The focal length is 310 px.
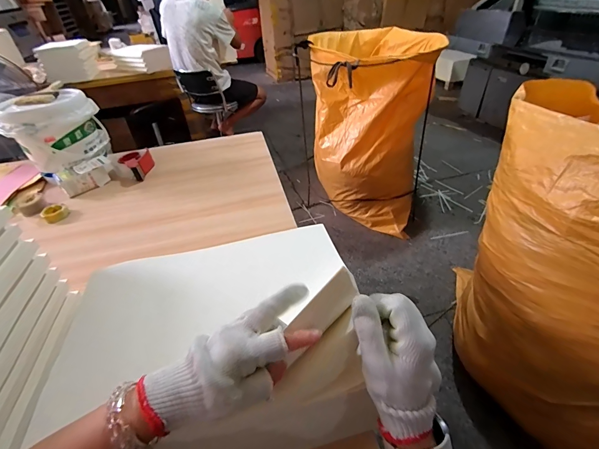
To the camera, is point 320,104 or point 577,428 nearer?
point 577,428

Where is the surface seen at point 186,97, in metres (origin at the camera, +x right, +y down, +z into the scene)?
(-0.847, -0.951, 2.322)

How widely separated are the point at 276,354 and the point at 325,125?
164.8 centimetres

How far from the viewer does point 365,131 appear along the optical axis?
167.0 cm

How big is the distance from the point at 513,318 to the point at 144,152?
52.94 inches

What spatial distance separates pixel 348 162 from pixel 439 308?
878 millimetres

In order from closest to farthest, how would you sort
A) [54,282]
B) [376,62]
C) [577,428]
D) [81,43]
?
[54,282]
[577,428]
[376,62]
[81,43]

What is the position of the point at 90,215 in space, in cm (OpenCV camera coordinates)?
(-61.2, -2.6, 91.1)

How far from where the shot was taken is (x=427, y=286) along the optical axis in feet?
5.224

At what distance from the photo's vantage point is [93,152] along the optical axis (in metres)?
1.051

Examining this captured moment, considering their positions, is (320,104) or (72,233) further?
(320,104)

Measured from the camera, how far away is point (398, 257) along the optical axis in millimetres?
1733

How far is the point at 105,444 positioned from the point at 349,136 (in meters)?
1.648

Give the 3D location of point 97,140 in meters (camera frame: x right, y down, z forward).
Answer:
(-0.695, -0.289, 1.067)

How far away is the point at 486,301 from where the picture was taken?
1081mm

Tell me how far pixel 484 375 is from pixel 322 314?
45.89 inches

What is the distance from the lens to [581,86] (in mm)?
1130

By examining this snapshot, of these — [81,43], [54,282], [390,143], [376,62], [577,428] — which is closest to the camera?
[54,282]

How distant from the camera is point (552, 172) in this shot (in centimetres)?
82.7

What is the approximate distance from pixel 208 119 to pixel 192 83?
0.381m

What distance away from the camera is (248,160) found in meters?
1.115

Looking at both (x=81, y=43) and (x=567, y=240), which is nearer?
(x=567, y=240)

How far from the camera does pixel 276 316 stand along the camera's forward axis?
0.310 meters
